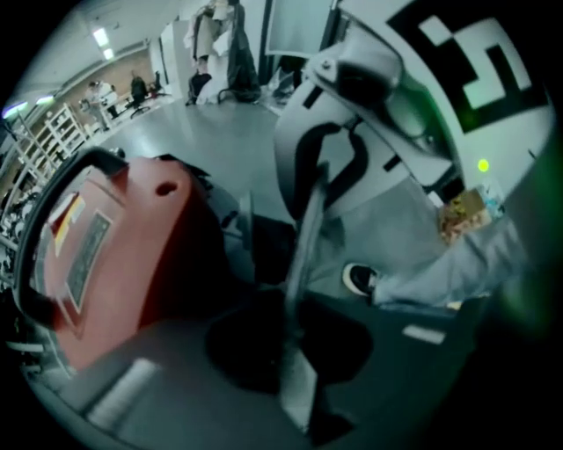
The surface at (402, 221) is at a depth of 22.7 inches.
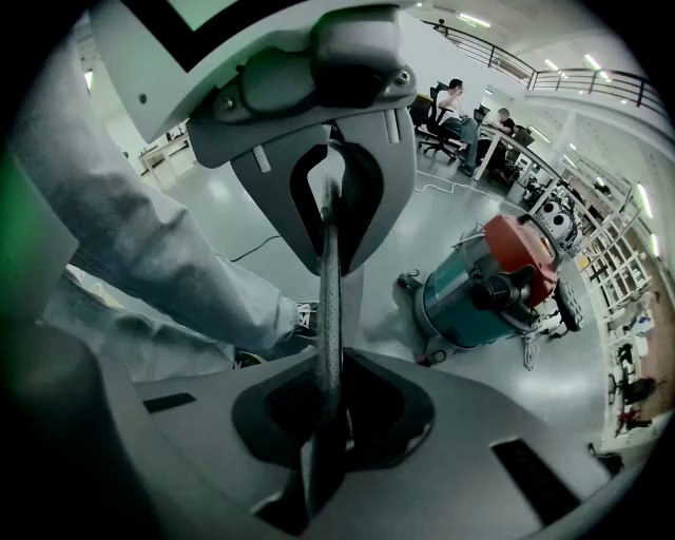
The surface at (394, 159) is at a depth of 3.4 inches.
